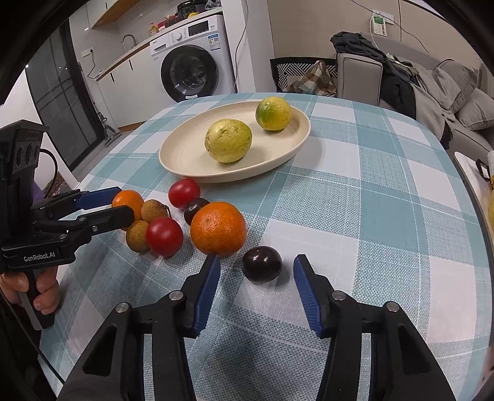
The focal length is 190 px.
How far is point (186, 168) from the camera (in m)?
0.217
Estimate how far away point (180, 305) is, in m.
0.068
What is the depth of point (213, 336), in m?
0.105
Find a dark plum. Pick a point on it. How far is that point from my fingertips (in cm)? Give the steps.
Where the fingertips would meet: at (257, 265), depth ≈ 12.9 cm
Dark plum: at (262, 264), depth ≈ 11.3 cm
Forward = object depth - fingertip depth = 11.3 - 12.9 = -1.6 cm
Right of the fingertips ≈ 0.3 cm
Down from the fingertips ≈ -0.6 cm
Total distance = √(forward² + right² + down²) = √((-1.6)² + 0.3² + (-0.6)²) = 1.7 cm
